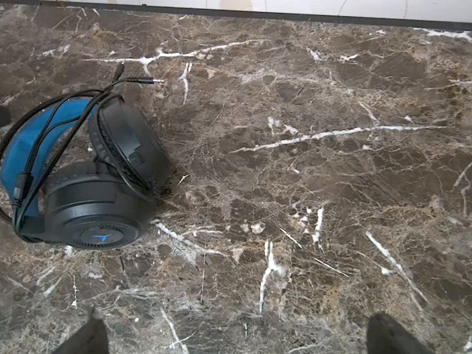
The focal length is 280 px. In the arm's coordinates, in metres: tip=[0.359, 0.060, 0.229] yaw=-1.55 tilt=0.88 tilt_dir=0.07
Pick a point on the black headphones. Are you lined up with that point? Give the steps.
Black headphones: pixel (101, 175)
Where the gripper would land if lowered vertically: (250, 310)
Error right in the image ≈ -0.138 m
Error up in the image ≈ 0.112 m
Image right, in the arm's axes = (cos(yaw), sin(yaw)) = (cos(-1.55), sin(-1.55)) = (0.021, -1.000)
Image up, in the arm's axes = (-sin(yaw), cos(yaw)) = (1.000, 0.021)
Move = error right · image right + error up · image up = -0.138 · (0.021, -1.000) + 0.112 · (1.000, 0.021) = (0.109, 0.140) m
New position = tip + move = (0.359, 0.060) + (0.109, 0.140) = (0.468, 0.200) m
Length of the move = √(0.109² + 0.140²) = 0.177 m
Lined up (within 0.02 m)? 0.177 ≥ 0.02, so no
